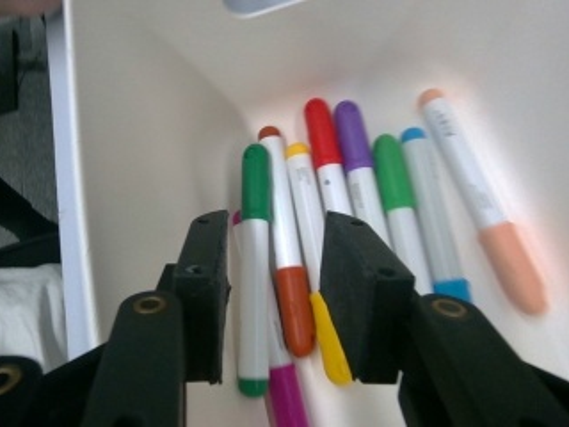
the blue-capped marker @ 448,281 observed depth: 192 mm
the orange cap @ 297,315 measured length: 45 mm
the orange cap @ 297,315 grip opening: 15 mm
